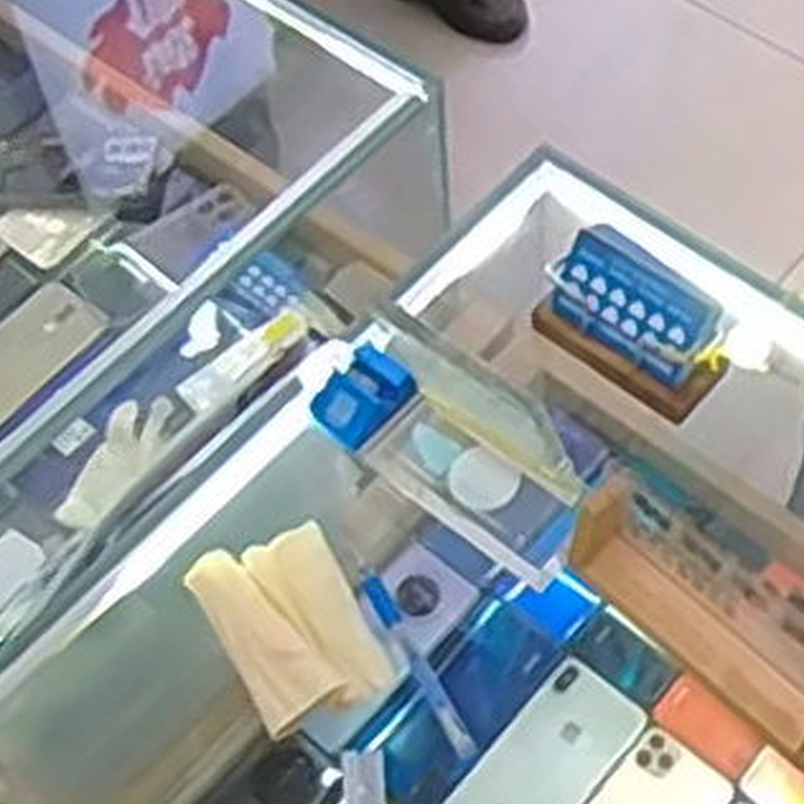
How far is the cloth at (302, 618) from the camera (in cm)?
76.3
